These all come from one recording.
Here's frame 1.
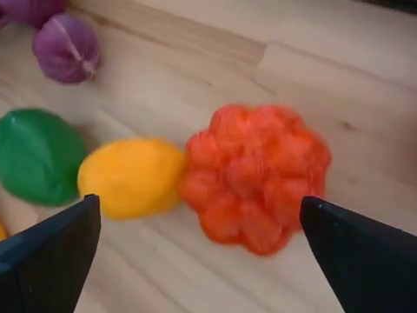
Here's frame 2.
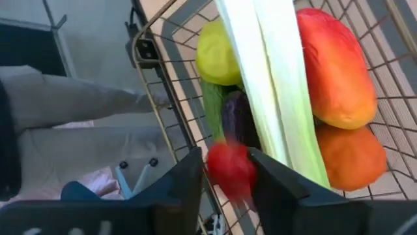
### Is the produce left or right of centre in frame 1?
Left.

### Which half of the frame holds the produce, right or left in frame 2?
Right.

